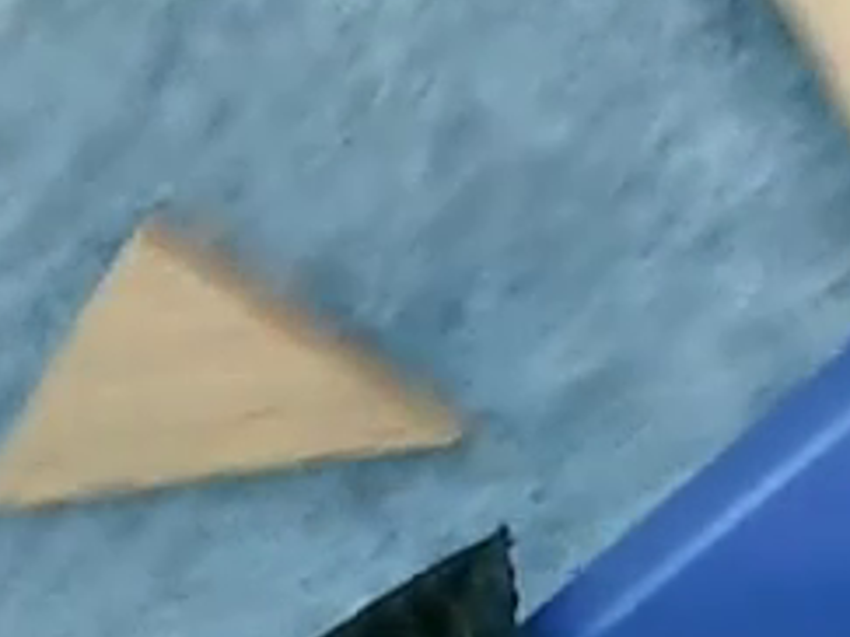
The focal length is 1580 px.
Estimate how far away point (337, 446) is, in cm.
14.4
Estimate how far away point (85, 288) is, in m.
0.15
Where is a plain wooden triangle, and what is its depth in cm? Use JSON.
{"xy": [190, 376], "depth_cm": 14.1}
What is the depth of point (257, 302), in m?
0.14
